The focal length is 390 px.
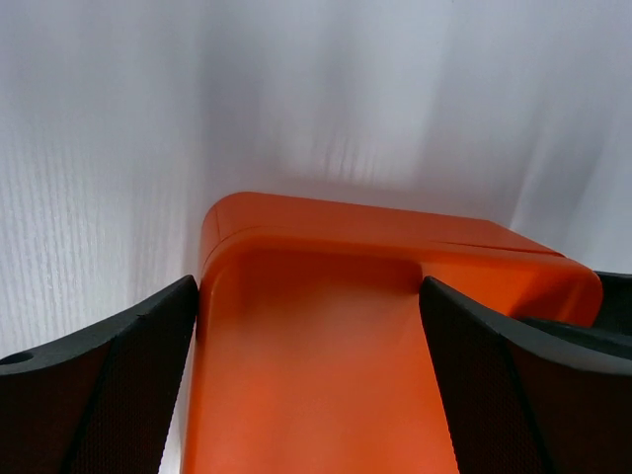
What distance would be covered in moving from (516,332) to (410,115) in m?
0.131

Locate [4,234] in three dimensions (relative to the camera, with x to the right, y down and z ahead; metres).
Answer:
(-0.133, -0.002, 0.163)

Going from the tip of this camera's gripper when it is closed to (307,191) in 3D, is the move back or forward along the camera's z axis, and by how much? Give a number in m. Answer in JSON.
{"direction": "forward", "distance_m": 0.043}

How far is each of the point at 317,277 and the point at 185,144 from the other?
0.086 m

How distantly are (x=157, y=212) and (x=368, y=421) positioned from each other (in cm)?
13.2

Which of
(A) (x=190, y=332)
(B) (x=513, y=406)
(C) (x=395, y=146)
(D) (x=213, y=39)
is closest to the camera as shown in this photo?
(B) (x=513, y=406)

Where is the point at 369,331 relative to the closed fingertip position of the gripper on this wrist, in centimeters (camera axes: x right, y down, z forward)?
(2.4, 1.7, 0.1)

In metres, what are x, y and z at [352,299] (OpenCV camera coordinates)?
(0.013, 0.022, 0.143)

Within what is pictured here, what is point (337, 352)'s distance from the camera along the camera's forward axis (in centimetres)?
15.1

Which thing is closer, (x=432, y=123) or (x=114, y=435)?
(x=114, y=435)

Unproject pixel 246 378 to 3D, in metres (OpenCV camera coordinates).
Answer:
(-0.026, 0.052, 0.145)

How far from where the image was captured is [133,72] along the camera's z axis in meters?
0.154

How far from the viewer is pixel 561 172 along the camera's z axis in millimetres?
230

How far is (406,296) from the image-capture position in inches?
5.84

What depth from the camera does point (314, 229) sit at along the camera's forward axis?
14.3 centimetres

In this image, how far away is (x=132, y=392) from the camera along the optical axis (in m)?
0.093

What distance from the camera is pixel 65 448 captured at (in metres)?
0.069

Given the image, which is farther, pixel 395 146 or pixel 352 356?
pixel 395 146

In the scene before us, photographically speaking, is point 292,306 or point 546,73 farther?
point 546,73

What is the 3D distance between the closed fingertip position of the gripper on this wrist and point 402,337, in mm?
43

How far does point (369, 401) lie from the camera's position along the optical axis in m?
0.163

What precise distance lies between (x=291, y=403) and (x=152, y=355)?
0.229ft

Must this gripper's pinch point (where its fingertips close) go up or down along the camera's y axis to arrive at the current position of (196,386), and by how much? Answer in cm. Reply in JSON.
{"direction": "down", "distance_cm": 3.6}

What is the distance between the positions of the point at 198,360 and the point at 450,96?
0.554ft

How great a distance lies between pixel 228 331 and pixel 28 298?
4.25 inches

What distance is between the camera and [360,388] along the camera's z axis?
0.523ft

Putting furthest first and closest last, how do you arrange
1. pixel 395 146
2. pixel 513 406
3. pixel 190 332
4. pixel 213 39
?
1. pixel 395 146
2. pixel 213 39
3. pixel 190 332
4. pixel 513 406
